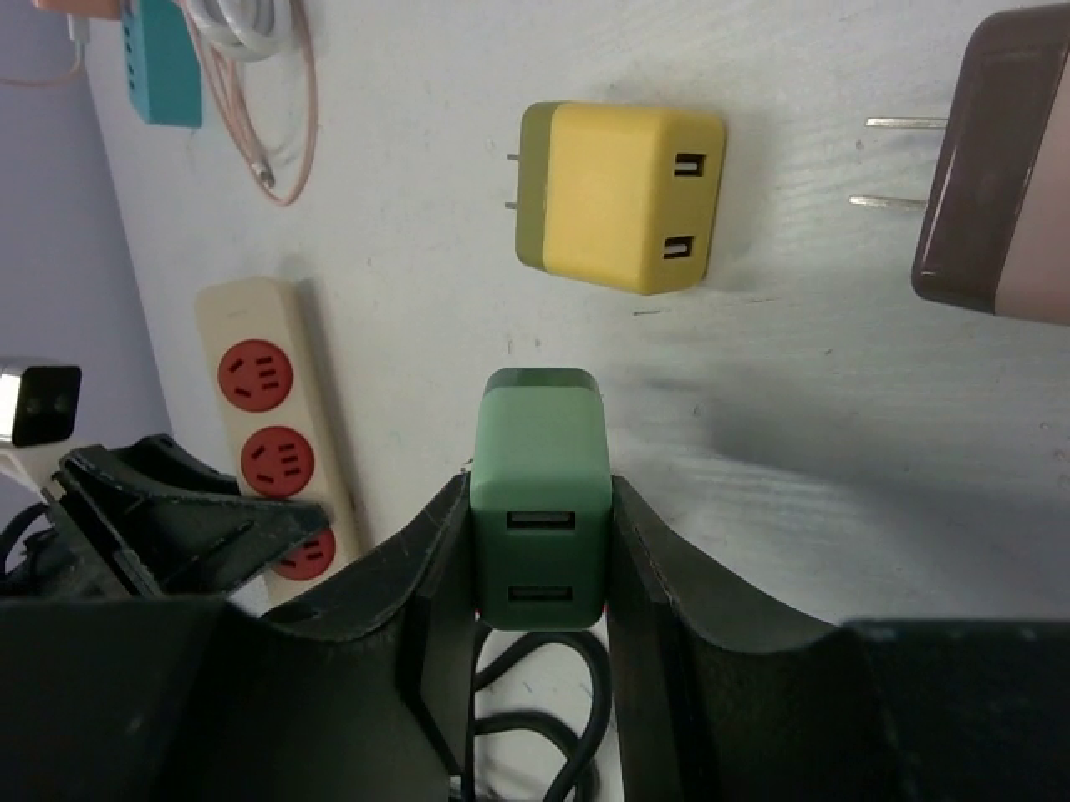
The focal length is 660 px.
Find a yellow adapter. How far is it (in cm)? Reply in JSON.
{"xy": [619, 182], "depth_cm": 14.4}
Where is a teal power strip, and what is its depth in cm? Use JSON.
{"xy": [161, 59], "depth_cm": 38.9}
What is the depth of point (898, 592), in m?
0.142
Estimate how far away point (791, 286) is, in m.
0.146
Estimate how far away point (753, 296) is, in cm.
15.3
